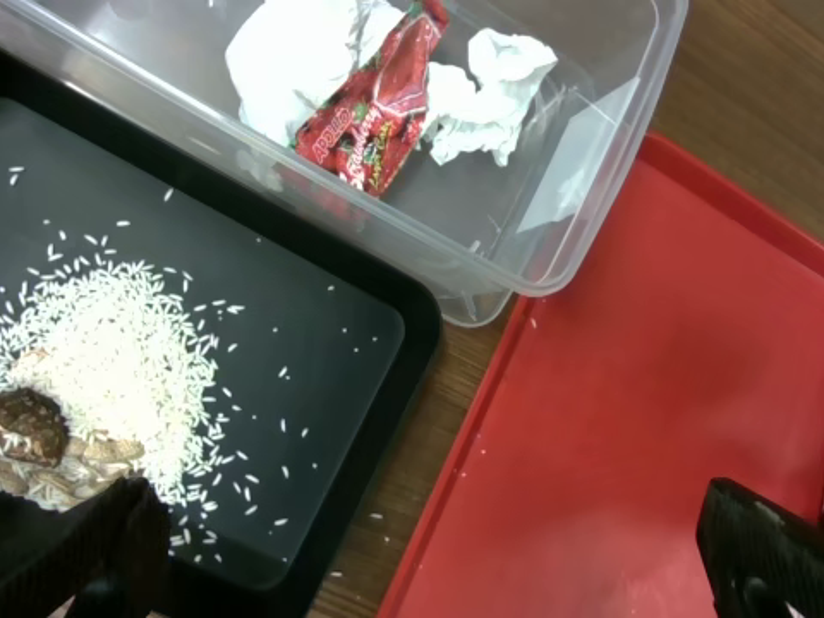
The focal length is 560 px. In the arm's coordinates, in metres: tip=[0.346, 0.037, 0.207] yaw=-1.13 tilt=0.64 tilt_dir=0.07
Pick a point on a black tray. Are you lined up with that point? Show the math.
Black tray: at (339, 320)
Going straight down, the gripper lands at: (329, 422)
Error right in the picture ≈ 0.003 m
Error up in the picture ≈ 0.056 m
Picture right, in the arm's axes = (cos(yaw), sin(yaw)) = (cos(-1.13), sin(-1.13)) = (0.427, -0.904)
Picture up, in the arm's axes = (-sin(yaw), cos(yaw)) = (0.904, 0.427)
Move = error right · picture right + error up · picture up = 0.003 · (0.427, -0.904) + 0.056 · (0.904, 0.427) = (0.052, 0.021) m
Goal = tip + move = (0.346, 0.037) + (0.052, 0.021) = (0.398, 0.058) m
Length of the move = √(0.052² + 0.021²) = 0.056 m
Lined up (within 0.02 m)? 0.056 ≥ 0.02, so no
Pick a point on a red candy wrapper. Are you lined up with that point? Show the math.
Red candy wrapper: at (357, 138)
Going straight down, the gripper lands at: (329, 422)
Error right in the picture ≈ 0.007 m
Error up in the picture ≈ 0.151 m
Picture right, in the arm's axes = (cos(yaw), sin(yaw)) = (cos(-1.13), sin(-1.13)) = (0.427, -0.904)
Picture up, in the arm's axes = (-sin(yaw), cos(yaw)) = (0.904, 0.427)
Move = error right · picture right + error up · picture up = 0.007 · (0.427, -0.904) + 0.151 · (0.904, 0.427) = (0.139, 0.058) m
Goal = tip + move = (0.346, 0.037) + (0.139, 0.058) = (0.485, 0.095) m
Length of the move = √(0.139² + 0.058²) = 0.151 m
Lined up (within 0.02 m)? 0.151 ≥ 0.02, so no
